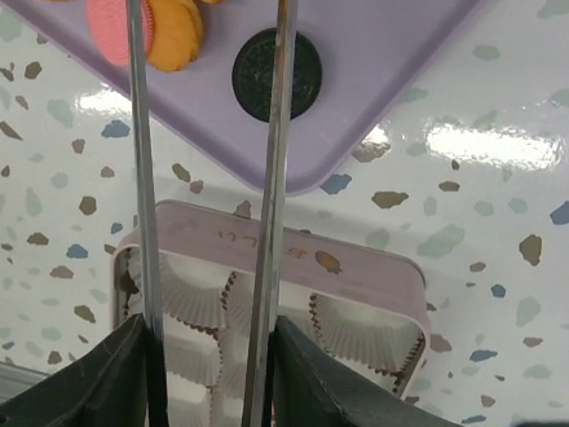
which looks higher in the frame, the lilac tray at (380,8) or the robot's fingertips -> the lilac tray at (380,8)
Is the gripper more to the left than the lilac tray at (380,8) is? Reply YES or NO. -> YES
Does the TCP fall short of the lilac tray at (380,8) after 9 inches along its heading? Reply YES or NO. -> NO
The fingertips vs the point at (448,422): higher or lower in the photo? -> higher
